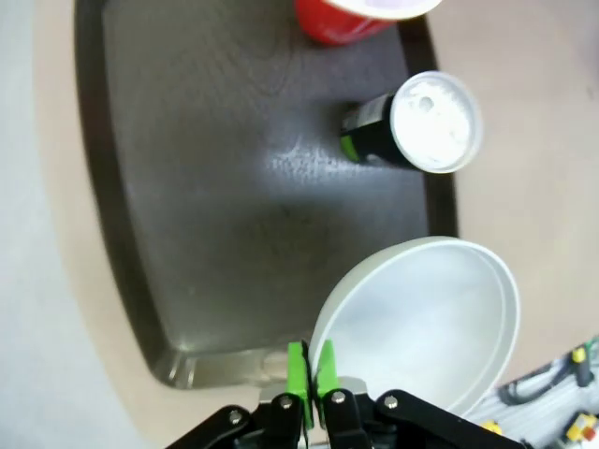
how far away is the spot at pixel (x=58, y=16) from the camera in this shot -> Depth: 20.5 cm.
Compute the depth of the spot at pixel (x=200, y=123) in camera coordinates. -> Somewhere near 25.1 cm.
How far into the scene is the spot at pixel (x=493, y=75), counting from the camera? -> About 28.7 cm.
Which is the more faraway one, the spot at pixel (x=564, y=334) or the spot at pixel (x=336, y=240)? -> The spot at pixel (x=564, y=334) is further.
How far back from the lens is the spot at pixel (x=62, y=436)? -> It's about 31.8 cm away.
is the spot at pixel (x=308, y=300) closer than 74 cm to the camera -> Yep
